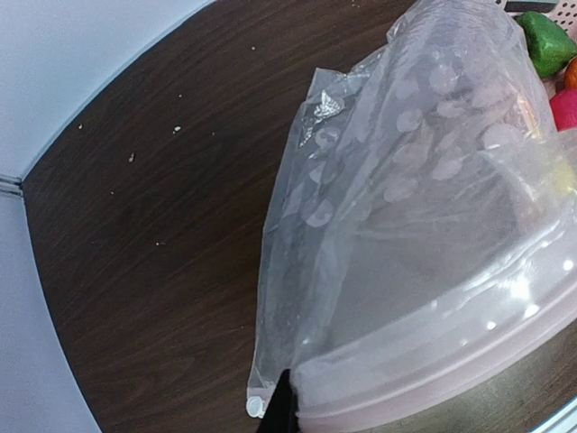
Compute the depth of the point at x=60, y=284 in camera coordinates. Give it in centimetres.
37
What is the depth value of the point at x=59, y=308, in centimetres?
37
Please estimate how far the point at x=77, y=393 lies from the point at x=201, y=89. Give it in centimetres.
49
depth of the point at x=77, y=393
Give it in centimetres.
34
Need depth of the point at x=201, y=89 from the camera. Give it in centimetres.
34
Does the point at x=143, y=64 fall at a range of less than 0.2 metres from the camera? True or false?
false
